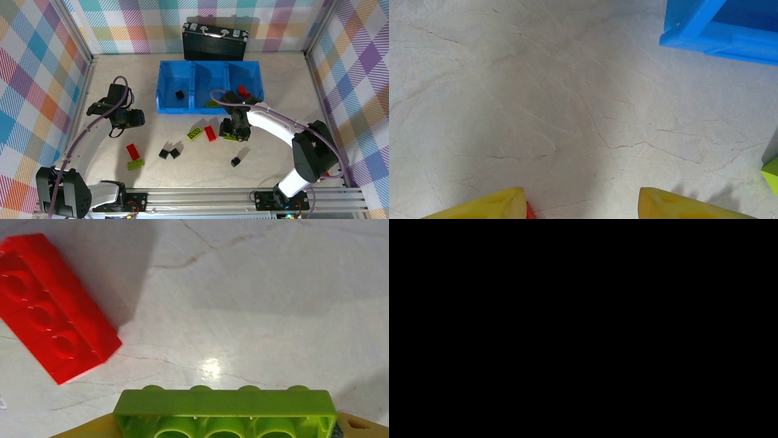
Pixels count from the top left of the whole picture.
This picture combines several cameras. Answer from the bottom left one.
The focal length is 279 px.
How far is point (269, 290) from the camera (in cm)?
12.9
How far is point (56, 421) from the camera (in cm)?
17.9
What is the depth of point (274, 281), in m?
0.13
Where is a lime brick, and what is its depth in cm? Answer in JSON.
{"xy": [225, 432], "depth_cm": 9.0}
